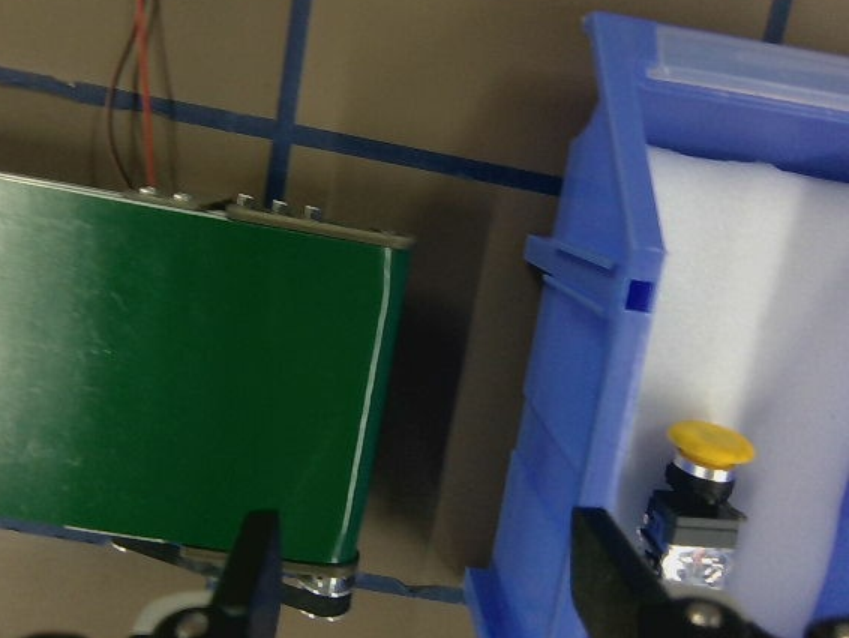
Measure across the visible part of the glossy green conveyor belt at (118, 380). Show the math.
Actual span ≈ 14.5 cm
Edges: (93, 529), (149, 205)
Span in the image = √((149 - 93)² + (529 - 205)²) = 329 px
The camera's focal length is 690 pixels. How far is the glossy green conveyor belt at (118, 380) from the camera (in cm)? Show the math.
Distance from the camera = focal length · actual span / span in the image = 690 · 14.5 / 329 = 30.4 cm
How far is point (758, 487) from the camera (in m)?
0.374
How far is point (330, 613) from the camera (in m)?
0.319
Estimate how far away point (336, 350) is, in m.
0.297
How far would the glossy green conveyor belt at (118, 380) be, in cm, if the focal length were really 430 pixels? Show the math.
Distance from the camera = focal length · actual span / span in the image = 430 · 14.5 / 329 = 19.0 cm
